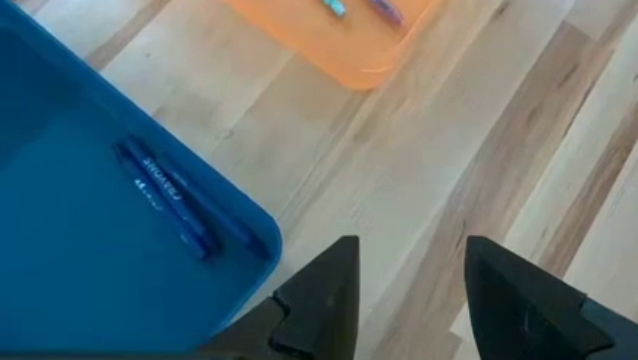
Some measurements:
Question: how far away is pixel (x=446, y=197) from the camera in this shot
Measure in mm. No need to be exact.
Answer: 293 mm

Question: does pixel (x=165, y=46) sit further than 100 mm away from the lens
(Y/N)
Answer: Y

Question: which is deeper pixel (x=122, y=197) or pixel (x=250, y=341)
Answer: pixel (x=122, y=197)

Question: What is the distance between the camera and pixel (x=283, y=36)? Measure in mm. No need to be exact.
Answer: 319 mm

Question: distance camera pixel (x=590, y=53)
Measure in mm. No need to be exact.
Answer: 318 mm

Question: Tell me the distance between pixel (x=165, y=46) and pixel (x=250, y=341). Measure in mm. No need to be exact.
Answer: 291 mm

